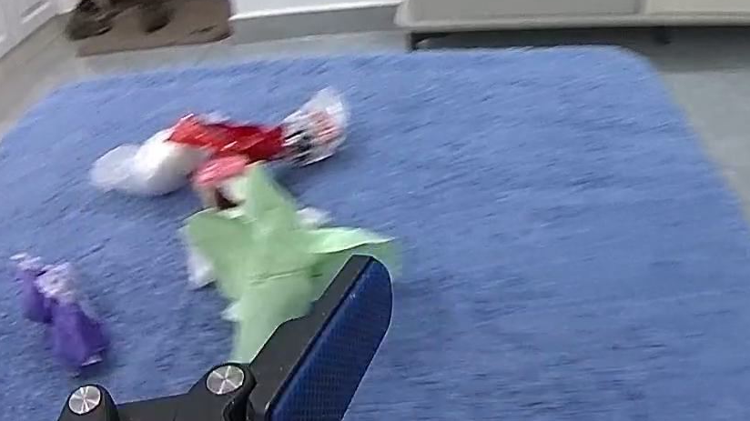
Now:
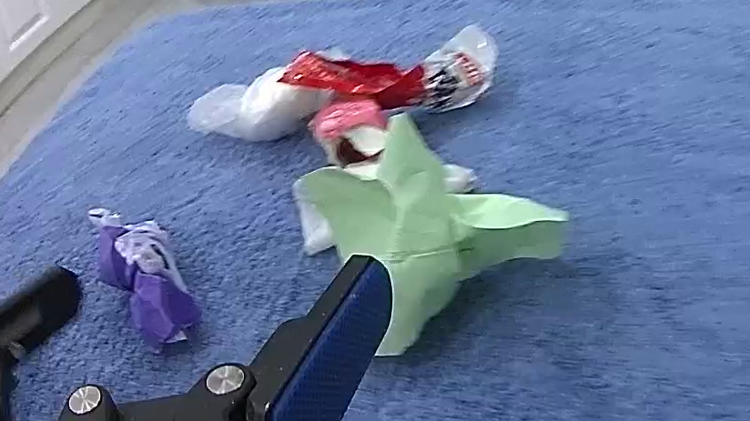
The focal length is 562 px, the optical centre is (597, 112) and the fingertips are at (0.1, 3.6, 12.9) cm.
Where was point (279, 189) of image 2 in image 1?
[169, 236]
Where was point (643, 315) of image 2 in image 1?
[465, 324]
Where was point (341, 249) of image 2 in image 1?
[223, 282]
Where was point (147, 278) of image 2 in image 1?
[64, 309]
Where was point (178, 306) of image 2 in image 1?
[91, 334]
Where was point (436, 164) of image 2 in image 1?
[290, 205]
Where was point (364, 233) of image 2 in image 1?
[239, 265]
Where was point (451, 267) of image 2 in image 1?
[303, 287]
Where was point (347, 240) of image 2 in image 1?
[225, 273]
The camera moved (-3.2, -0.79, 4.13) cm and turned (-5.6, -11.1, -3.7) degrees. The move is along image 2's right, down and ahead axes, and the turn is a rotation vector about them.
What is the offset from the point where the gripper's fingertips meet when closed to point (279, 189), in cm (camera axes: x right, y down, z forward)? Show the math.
Same point in image 1: (169, 236)
Lens distortion: too large to triangulate
Depth ≈ 23.4 cm
Right of the camera ≈ -15.1 cm
Down from the camera ≈ 3.7 cm
From the fingertips = (right, down, depth) − fingertips = (-15.1, 3.7, 23.4) − (0.1, 3.6, 12.9) = (-15.2, 0.1, 10.5) cm
Would the fingertips close on that exact spot? no
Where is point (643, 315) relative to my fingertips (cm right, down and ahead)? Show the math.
Same point in image 1: (465, 324)
Lens distortion: too large to triangulate
Depth ≈ 18.9 cm
Right of the camera ≈ 1.6 cm
Down from the camera ≈ 7.2 cm
From the fingertips = (right, down, depth) − fingertips = (1.6, 7.2, 18.9) − (0.1, 3.6, 12.9) = (1.5, 3.6, 6.0) cm
Would the fingertips close on that exact spot? no
